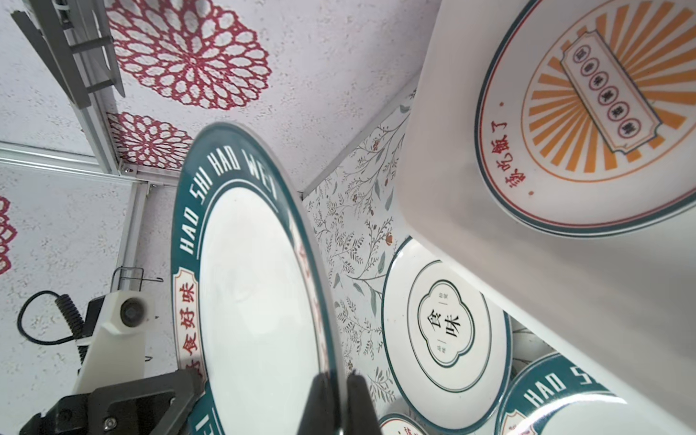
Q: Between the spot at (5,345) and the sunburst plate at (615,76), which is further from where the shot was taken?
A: The spot at (5,345)
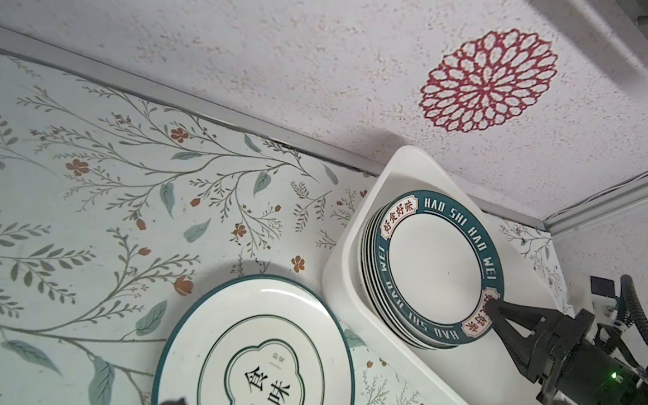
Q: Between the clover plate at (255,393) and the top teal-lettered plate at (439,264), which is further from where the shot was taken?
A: The top teal-lettered plate
